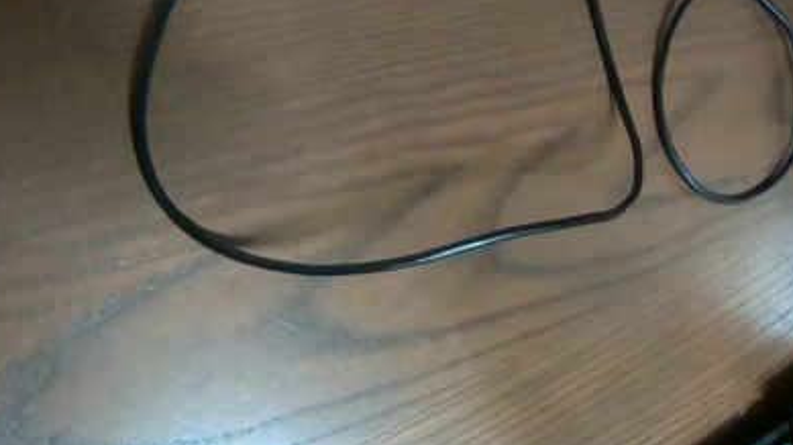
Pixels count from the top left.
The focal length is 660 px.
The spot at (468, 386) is 0.0 cm above the table.
